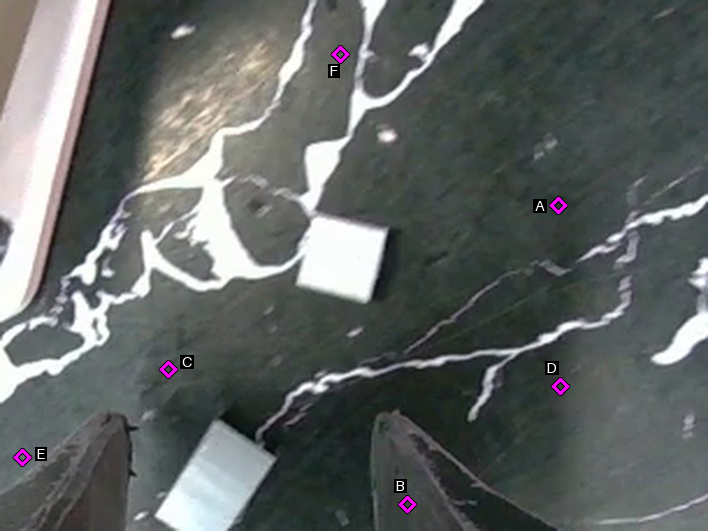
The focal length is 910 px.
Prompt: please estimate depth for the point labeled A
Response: Approximately 15.5 cm

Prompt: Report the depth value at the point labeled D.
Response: Approximately 15.7 cm

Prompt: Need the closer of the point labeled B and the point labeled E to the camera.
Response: The point labeled B

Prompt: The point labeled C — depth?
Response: Approximately 16.1 cm

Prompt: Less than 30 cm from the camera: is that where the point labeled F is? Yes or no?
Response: Yes

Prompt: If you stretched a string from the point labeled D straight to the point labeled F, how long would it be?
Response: Approximately 6.7 cm

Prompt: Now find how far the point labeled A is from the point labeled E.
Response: Approximately 10.7 cm

